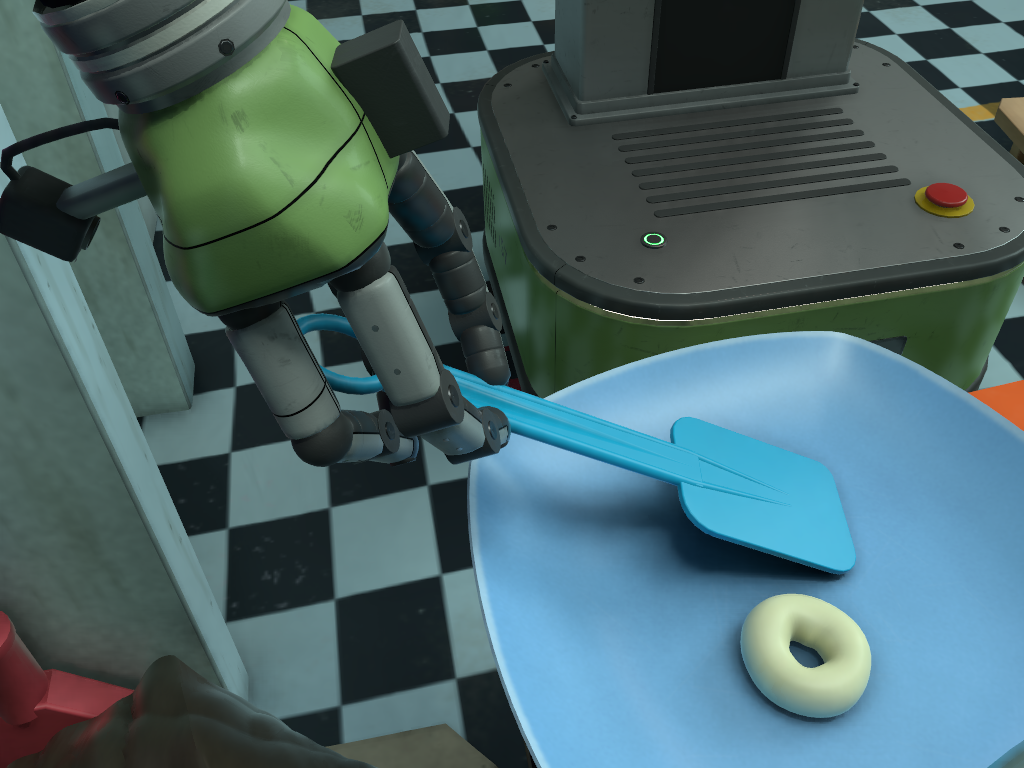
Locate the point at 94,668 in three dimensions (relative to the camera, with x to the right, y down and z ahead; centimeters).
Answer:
(-28.0, 19.0, 62.1)

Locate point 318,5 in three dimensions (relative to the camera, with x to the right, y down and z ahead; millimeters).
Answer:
(-365, -714, 1749)

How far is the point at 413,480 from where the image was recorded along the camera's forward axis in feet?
2.950

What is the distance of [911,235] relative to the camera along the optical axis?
748mm

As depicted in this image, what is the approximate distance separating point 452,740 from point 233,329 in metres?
0.526

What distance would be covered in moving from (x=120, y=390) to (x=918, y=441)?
41.8cm

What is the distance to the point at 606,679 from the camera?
1.144ft

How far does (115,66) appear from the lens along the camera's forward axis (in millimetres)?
225

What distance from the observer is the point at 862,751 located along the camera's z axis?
33.0cm

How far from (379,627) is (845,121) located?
633 mm

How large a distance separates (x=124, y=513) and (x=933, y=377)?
0.433 meters

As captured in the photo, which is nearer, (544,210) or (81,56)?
(81,56)

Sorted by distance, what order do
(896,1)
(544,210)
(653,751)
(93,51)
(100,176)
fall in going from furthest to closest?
(896,1) > (544,210) > (653,751) > (100,176) > (93,51)

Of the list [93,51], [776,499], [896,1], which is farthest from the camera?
[896,1]

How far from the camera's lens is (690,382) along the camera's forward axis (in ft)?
1.459

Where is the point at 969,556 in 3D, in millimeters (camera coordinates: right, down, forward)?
(191, 72, 387)

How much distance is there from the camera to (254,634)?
0.780 metres

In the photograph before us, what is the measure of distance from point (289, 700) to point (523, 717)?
47.9 cm

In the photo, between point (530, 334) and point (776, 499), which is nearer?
point (776, 499)

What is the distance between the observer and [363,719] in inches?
28.50

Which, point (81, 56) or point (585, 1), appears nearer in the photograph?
point (81, 56)

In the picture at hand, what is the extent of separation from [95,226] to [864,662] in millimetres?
304

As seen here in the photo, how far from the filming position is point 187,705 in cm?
54.3
